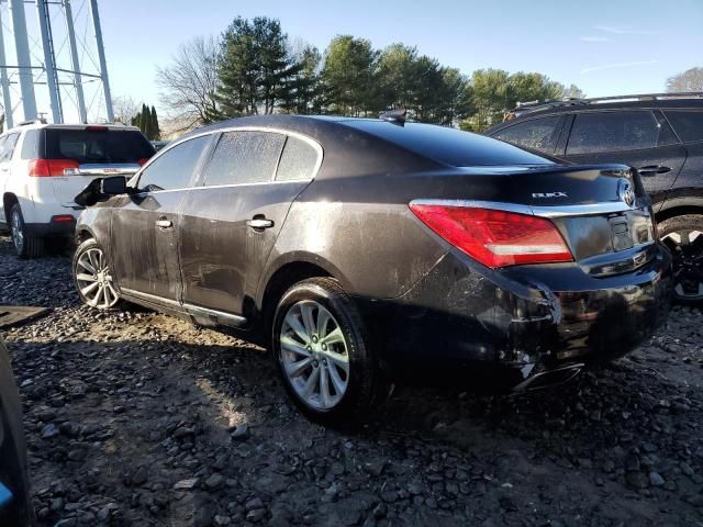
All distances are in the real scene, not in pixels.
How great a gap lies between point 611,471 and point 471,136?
6.39ft

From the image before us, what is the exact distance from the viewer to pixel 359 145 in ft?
8.78

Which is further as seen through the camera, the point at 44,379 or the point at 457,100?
the point at 457,100

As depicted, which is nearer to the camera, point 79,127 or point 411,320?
point 411,320

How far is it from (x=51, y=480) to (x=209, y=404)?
0.87 metres

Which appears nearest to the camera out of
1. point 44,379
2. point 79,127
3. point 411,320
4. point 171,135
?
point 411,320

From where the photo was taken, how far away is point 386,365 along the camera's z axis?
2.42 m

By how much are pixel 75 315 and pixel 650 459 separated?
14.3 ft

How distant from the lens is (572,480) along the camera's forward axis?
233 centimetres

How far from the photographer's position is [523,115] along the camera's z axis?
570 centimetres

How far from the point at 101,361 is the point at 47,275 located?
10.8ft

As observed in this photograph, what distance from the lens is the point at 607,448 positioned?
255 centimetres

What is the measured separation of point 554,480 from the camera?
233 centimetres

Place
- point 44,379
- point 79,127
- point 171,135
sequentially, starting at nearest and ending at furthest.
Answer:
point 44,379 → point 79,127 → point 171,135

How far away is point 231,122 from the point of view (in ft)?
11.5

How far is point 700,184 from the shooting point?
14.7 feet

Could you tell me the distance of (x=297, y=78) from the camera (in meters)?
43.3

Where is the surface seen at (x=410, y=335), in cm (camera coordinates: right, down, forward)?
(25, 30, 229)

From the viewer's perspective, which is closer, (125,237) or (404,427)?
(404,427)

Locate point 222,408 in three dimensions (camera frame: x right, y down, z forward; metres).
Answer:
(-0.70, 0.79, 2.98)

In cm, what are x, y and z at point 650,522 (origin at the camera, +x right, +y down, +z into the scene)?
(113, 98, 206)

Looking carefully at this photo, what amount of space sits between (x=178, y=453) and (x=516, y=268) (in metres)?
1.75

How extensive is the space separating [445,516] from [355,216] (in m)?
1.29
